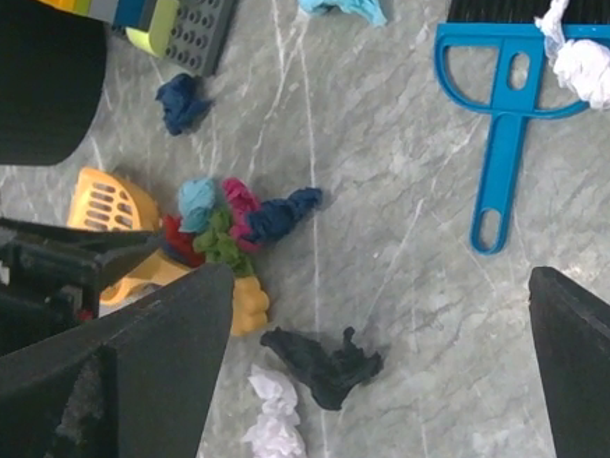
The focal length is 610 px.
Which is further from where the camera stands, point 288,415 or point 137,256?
point 288,415

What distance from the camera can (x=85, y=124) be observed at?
0.602m

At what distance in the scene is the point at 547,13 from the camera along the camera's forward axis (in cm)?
28.6

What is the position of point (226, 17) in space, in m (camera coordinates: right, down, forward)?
(-0.058, -0.160, 0.464)

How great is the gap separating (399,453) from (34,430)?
312 mm

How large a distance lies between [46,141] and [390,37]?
0.369m

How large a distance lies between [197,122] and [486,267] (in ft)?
0.897

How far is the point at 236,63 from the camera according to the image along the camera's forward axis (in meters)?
0.467

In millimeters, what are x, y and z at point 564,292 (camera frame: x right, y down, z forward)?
(51, 13, 114)

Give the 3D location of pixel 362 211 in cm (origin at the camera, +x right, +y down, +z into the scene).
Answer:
(3.7, -1.1, 38.2)

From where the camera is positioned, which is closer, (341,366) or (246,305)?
(341,366)

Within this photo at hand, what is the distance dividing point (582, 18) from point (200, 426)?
0.261m

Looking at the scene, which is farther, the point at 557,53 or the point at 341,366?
the point at 341,366

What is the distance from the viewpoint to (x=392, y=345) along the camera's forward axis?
36.3 cm

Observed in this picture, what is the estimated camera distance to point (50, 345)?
10.1 centimetres

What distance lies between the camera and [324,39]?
40.7 centimetres

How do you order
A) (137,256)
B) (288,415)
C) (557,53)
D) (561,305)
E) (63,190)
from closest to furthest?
(561,305)
(557,53)
(137,256)
(288,415)
(63,190)

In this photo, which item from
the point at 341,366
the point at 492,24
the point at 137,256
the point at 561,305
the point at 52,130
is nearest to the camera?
the point at 561,305

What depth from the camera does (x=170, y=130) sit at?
0.493m

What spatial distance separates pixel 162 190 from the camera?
1.716 ft

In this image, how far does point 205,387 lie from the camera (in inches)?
5.42

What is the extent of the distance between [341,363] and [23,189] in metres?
0.474

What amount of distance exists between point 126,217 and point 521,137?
361 mm
